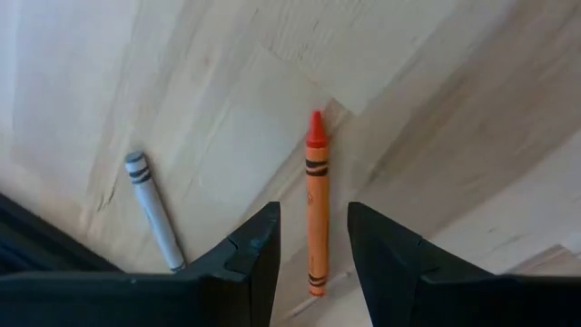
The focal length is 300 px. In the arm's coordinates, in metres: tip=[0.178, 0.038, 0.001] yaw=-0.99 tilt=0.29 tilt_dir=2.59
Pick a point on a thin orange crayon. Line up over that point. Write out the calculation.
Thin orange crayon: at (314, 203)
Where the gripper would land: (323, 204)
Error right in the picture ≈ -0.003 m
Error up in the picture ≈ 0.001 m
Picture right, in the arm's axes = (cos(yaw), sin(yaw)) = (cos(-0.99), sin(-0.99)) = (0.549, -0.836)
Picture up, in the arm's axes = (-sin(yaw), cos(yaw)) = (0.836, 0.549)
Move = error right × picture right + error up × picture up = -0.003 × (0.549, -0.836) + 0.001 × (0.836, 0.549) = (-0.001, 0.003) m
Target = tip + move = (0.178, 0.038) + (-0.001, 0.003) = (0.177, 0.041) m
Length of the move = √((-0.001)² + 0.003²) = 0.003 m
Lined up before moving (within 0.02 m)? 0.003 < 0.02, so yes
